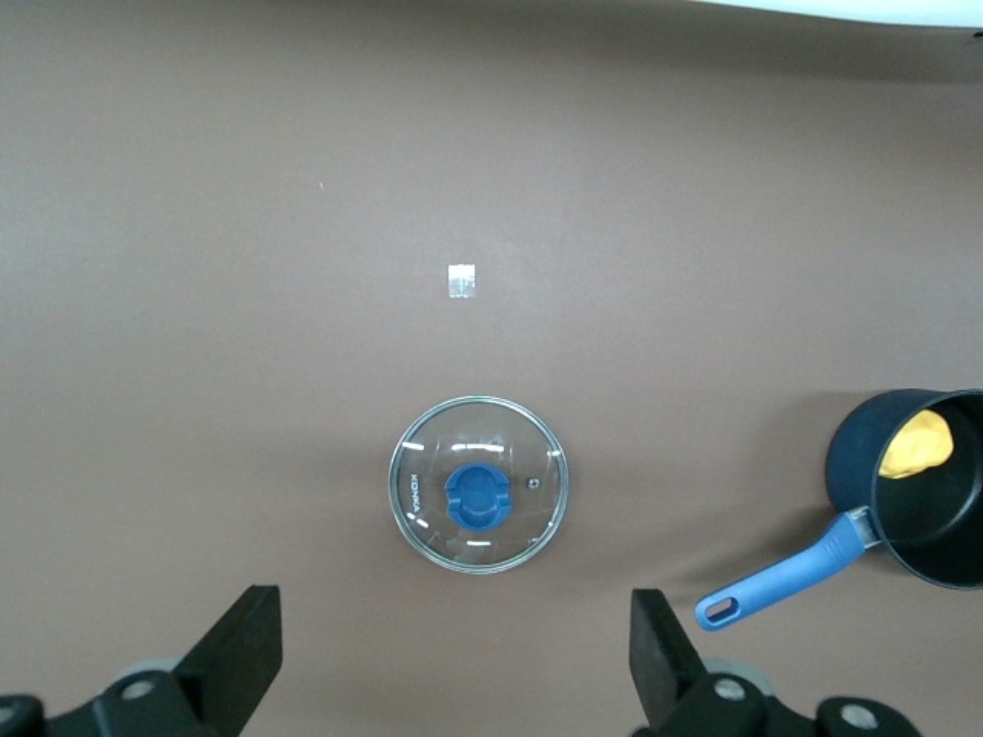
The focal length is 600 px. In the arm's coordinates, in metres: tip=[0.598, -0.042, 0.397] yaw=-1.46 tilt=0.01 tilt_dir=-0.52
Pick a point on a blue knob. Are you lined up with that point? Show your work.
Blue knob: at (479, 502)
Going straight down, the gripper lands at: (484, 405)
Gap right in the image ≈ -0.005 m
Gap up in the image ≈ -0.085 m
Image right, in the arm's axes = (cos(yaw), sin(yaw)) = (cos(-1.46), sin(-1.46)) = (0.111, -0.994)
Image up, in the arm's axes = (-sin(yaw), cos(yaw)) = (0.994, 0.111)
Move = gap right × image right + gap up × image up = -0.005 × (0.111, -0.994) + (-0.085) × (0.994, 0.111) = (-0.085, -0.004) m
New position = tip + move = (0.598, -0.042) + (-0.085, -0.004) = (0.513, -0.046) m
Distance to move = √((-0.085)² + (-0.004)²) = 0.085 m
Lined up (within 0.02 m)? 0.085 ≥ 0.02, so no
